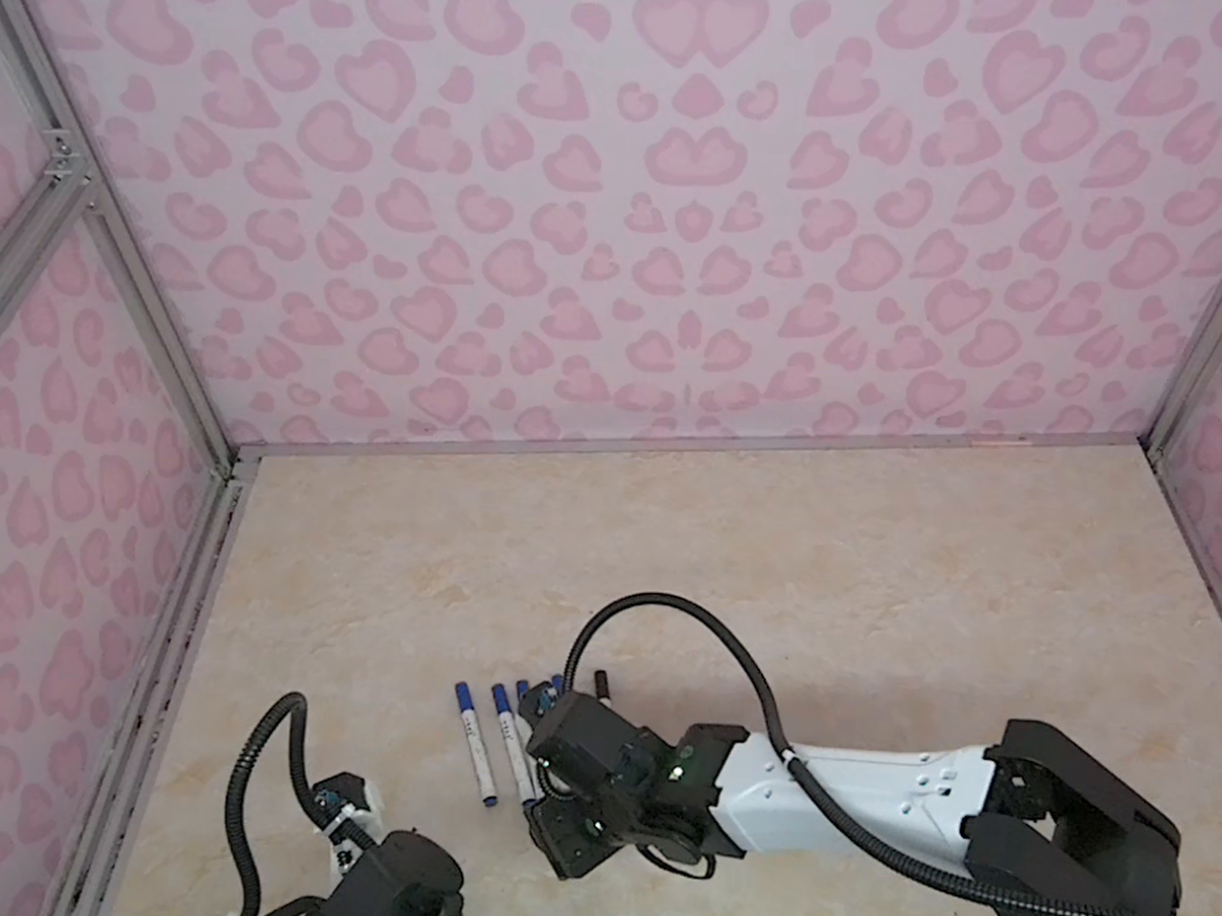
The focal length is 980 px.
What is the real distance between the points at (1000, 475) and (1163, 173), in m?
0.373
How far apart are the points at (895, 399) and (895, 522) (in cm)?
16.9
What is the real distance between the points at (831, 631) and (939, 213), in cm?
45.6
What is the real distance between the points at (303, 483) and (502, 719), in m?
0.432
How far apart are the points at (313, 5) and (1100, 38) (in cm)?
71.0
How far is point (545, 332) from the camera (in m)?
1.143
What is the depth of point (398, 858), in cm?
58.9
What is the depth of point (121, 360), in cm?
106.4
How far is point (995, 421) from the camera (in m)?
1.256
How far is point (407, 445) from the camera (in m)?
1.261
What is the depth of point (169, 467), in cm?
116.7
